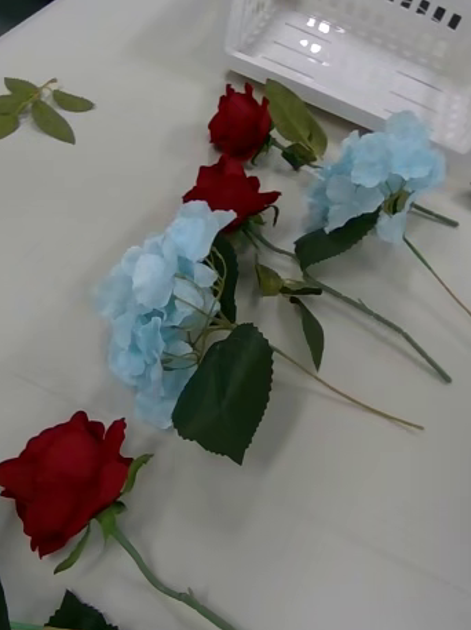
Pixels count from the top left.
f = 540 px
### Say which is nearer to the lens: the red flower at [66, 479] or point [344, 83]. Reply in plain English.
The red flower at [66, 479] is closer to the camera.

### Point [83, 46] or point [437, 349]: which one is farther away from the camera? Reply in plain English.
My answer is point [83, 46].

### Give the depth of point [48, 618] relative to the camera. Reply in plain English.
The depth is 0.335 metres.

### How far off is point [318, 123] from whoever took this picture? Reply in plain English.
Somewhere near 0.625 metres.

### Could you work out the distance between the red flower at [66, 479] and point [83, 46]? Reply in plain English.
It comes to 0.549 metres.

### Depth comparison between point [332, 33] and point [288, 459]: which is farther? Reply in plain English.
My answer is point [332, 33].

